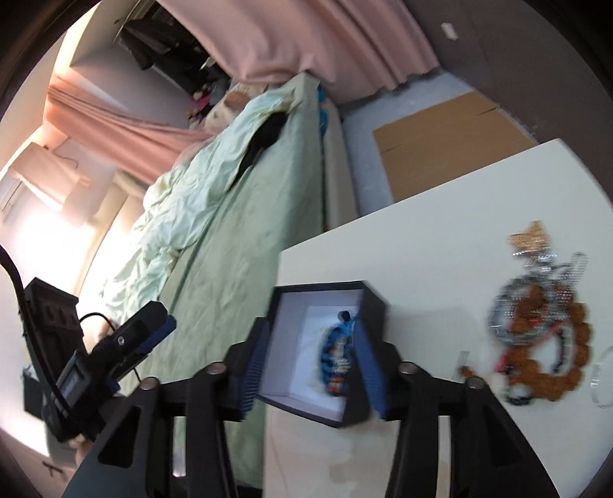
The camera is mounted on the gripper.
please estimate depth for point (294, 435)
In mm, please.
It's 199 millimetres away.
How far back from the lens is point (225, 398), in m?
About 0.066 metres from the camera.
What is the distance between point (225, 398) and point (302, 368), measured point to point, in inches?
My estimate is 7.1 inches.
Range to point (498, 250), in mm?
Point (498, 250) sits about 159 millimetres away.
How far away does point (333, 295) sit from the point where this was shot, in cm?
About 20.9 centimetres from the camera.
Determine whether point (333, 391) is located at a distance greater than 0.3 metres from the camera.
no
